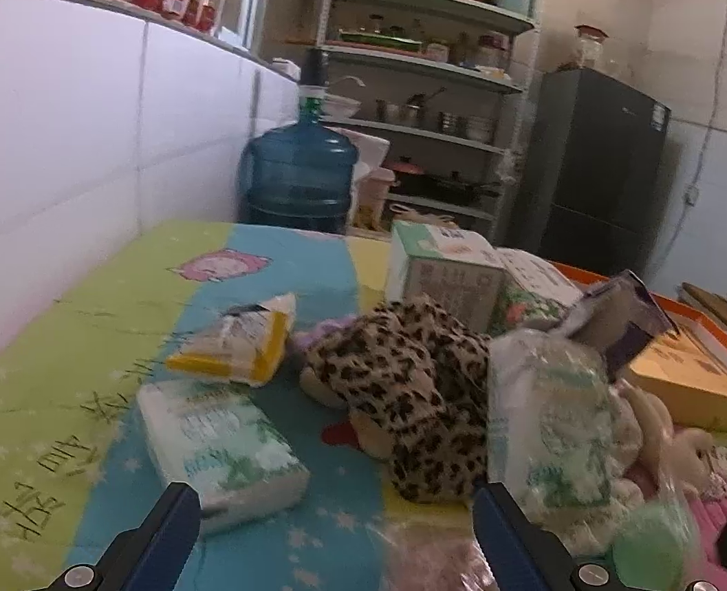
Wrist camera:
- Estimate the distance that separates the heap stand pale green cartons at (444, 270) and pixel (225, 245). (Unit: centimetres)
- Roughly 25.3 cm.
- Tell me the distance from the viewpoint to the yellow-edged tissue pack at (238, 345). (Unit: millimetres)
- Roughly 186 mm.
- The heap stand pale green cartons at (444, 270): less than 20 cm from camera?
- No.
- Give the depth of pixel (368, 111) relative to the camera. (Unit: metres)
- Roughly 2.085 m.
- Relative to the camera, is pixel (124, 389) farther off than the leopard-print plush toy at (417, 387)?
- Yes.
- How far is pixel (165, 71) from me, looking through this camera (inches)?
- Roughly 18.2 in.
